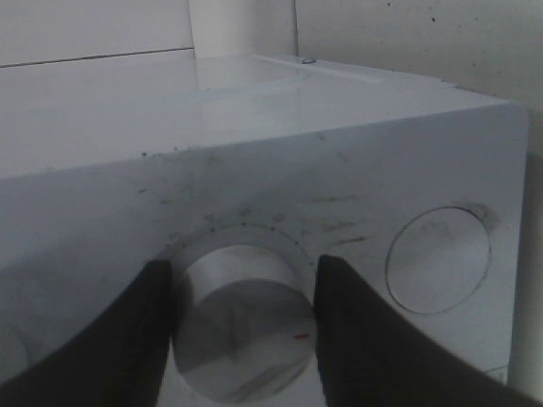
(1) How far must the end effector move forward until its tips are level with the flat round button at x=439, y=260? Tell me briefly.
Solution: Around 0.020 metres forward.
(2) Give me the fingertip distance to the round white knob at x=241, y=325. Tell me briefly.
Solution: About 0.009 metres from the round white knob at x=241, y=325.
(3) Determine whether the flat round button at x=439, y=260 is positioned to the right of the gripper in the frame. True or false?
Solution: True
